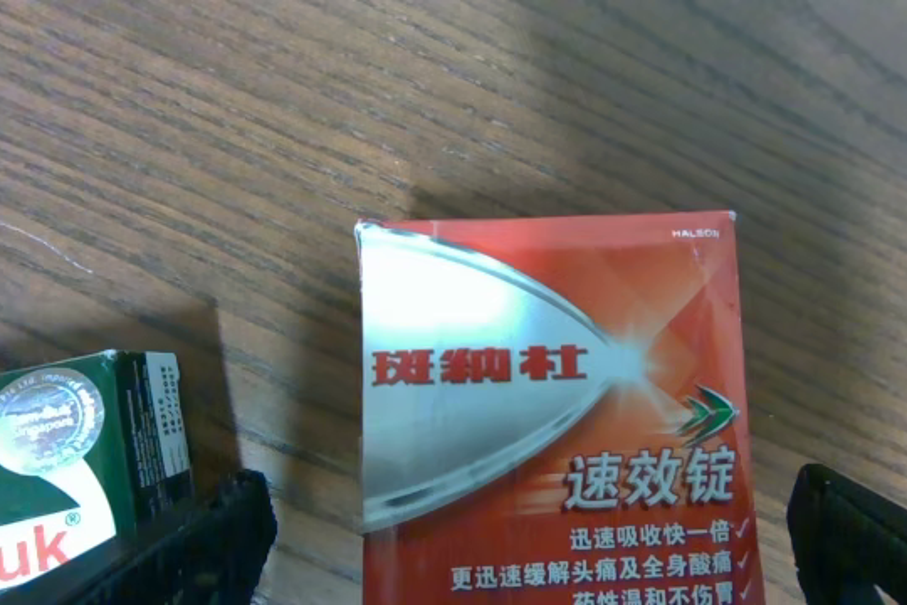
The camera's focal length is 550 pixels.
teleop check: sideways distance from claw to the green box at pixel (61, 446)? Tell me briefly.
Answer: It's 3.0 inches left.
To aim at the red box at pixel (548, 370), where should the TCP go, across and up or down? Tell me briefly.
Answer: Adjust 0.3 inches right and 0.8 inches up.
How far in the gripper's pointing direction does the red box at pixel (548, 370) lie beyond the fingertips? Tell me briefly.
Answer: Around 0.4 inches forward.
